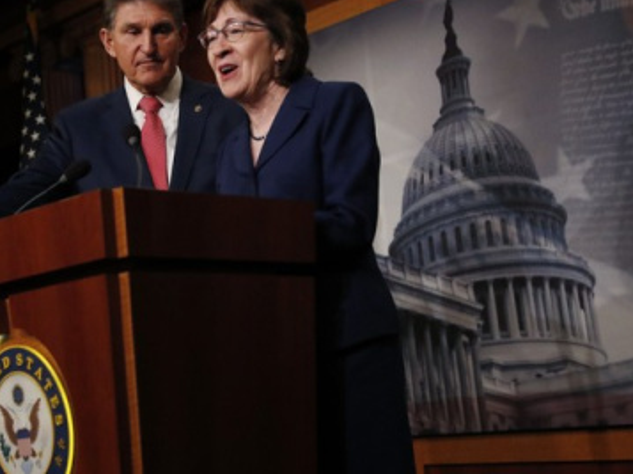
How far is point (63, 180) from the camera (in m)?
1.893
